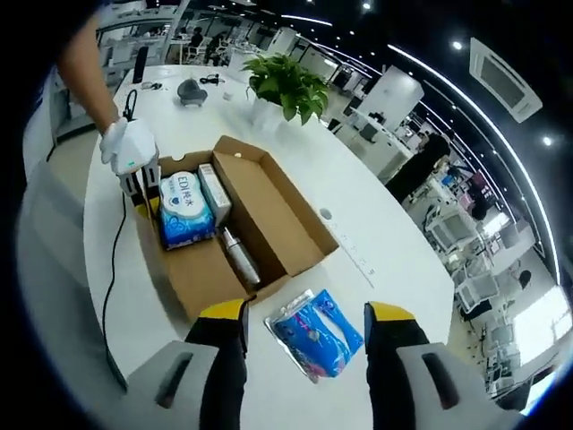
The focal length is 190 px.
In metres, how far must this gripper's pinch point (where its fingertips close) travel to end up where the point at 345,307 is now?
0.292

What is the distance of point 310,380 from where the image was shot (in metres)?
0.238

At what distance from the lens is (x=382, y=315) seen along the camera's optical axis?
0.268 ft

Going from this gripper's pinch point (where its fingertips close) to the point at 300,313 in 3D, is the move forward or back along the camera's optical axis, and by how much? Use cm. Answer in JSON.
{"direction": "forward", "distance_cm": 13.1}

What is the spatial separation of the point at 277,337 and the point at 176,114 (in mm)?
739

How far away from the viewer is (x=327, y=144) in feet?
2.981

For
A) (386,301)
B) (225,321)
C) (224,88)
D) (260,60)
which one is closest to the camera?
(225,321)

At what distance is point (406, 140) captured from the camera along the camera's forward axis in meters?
4.462

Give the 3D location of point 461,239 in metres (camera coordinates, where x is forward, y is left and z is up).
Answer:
(1.639, -1.904, -0.246)

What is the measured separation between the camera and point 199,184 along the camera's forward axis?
31.9 centimetres

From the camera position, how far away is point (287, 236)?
1.100 feet

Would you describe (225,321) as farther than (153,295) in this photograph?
No

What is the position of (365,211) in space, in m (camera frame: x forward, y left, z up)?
(0.668, -0.237, 0.026)

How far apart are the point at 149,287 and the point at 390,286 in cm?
57.9

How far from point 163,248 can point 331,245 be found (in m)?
0.326

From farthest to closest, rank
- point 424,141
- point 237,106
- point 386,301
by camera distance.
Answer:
point 424,141, point 237,106, point 386,301

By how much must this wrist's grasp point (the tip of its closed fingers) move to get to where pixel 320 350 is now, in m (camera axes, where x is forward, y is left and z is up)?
(0.106, -0.018, -0.143)

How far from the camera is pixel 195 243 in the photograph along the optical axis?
30.0 cm

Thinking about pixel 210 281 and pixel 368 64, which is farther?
pixel 368 64

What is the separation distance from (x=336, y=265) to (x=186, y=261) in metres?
0.325

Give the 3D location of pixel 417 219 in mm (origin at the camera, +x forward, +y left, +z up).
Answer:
(2435, -1729, -2)

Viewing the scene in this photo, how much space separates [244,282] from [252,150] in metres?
0.297

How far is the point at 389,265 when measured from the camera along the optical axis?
21.26 inches

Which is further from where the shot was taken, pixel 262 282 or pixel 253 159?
pixel 253 159

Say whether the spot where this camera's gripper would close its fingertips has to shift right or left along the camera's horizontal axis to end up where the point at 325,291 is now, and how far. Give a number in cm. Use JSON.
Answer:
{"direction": "right", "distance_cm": 3.0}

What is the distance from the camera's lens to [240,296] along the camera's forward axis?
0.287 m

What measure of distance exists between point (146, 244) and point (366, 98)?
5945 mm
